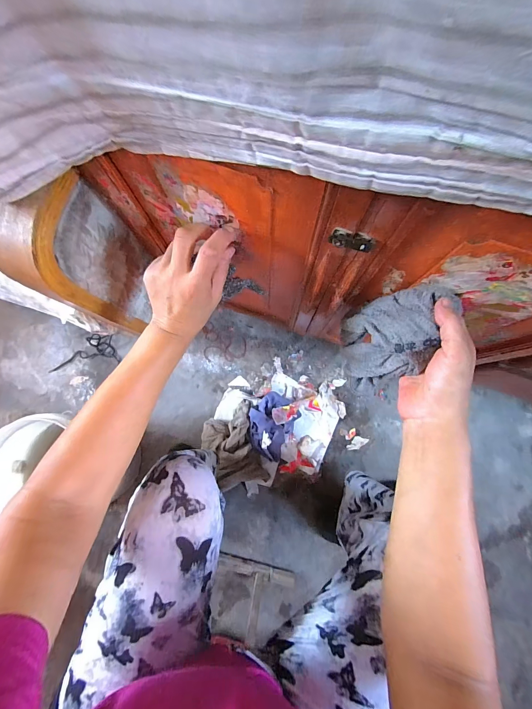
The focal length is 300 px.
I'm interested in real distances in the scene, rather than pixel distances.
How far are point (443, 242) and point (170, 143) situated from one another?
9.34 inches

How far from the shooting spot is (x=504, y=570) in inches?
29.45

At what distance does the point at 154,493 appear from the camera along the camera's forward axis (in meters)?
0.355

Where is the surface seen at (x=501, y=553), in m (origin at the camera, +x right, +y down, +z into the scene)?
(0.595, 0.502, 0.760)

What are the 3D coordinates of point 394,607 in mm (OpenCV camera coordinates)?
(127, 250, 297)

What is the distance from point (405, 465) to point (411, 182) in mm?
262

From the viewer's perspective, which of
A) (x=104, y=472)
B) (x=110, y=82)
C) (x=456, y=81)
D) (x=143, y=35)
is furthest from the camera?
(x=104, y=472)

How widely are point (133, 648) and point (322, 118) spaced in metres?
0.521

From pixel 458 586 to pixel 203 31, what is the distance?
0.441 meters

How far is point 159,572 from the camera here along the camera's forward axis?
1.092 feet

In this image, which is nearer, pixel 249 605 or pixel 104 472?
pixel 104 472

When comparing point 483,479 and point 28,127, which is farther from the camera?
point 483,479

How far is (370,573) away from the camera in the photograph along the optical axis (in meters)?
0.360

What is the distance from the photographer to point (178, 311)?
1.177 ft

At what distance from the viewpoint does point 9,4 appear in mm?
171

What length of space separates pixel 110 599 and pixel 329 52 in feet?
1.683

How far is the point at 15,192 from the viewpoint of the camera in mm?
307

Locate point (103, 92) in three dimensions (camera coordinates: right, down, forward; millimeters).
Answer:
(-115, -185, 213)

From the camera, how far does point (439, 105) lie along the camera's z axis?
0.485ft

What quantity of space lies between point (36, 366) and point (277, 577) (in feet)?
2.873

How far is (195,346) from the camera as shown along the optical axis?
87.0cm

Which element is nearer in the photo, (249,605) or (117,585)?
(117,585)

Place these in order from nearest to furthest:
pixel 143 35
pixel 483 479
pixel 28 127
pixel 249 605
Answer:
1. pixel 143 35
2. pixel 28 127
3. pixel 249 605
4. pixel 483 479
